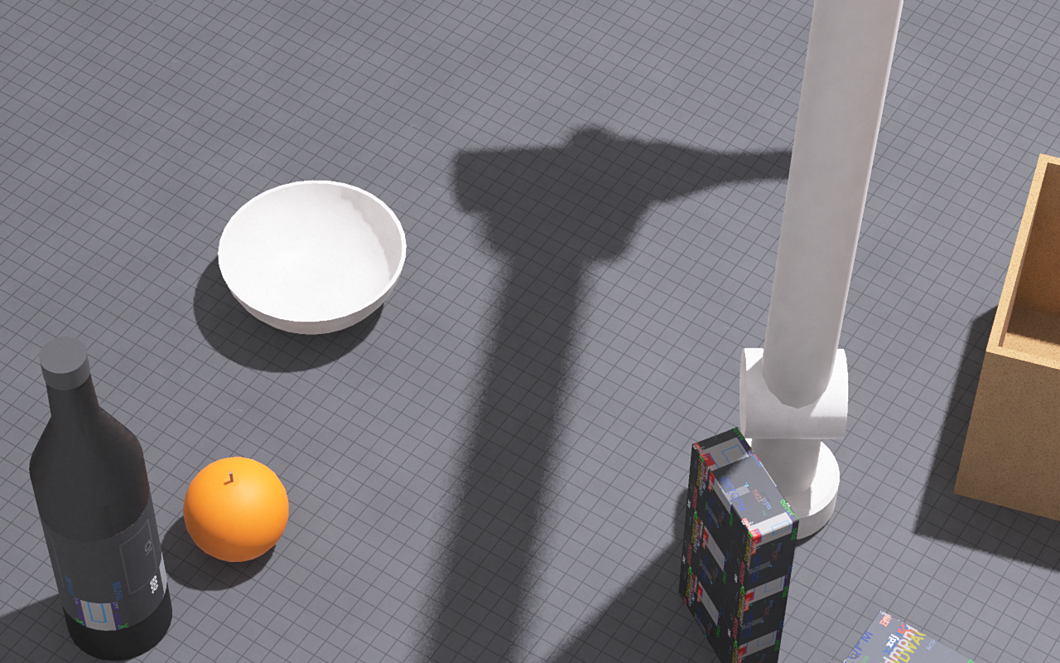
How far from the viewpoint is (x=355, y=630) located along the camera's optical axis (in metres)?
1.832

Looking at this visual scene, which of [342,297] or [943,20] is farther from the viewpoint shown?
[943,20]

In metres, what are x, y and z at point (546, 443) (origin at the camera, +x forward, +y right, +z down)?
(1.939, 0.013, 0.086)

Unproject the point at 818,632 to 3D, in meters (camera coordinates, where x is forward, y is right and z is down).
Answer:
(1.833, 0.208, 0.217)

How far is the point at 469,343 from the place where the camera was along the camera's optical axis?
200.1 centimetres

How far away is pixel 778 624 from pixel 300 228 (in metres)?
0.540

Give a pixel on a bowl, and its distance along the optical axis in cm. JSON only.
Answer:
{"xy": [312, 256], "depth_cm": 205.1}

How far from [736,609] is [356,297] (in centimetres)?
45.2

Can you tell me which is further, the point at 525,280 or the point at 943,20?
the point at 943,20

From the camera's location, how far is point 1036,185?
74.06 inches

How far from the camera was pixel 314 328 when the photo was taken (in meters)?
1.956

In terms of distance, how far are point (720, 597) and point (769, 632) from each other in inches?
1.67

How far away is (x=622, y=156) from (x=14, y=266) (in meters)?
0.508

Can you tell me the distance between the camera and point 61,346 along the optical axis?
63.39 inches

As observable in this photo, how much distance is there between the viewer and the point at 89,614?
1.770m

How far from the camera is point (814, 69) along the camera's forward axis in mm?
1497

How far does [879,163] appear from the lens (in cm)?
212.7

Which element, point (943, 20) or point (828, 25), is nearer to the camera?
point (828, 25)
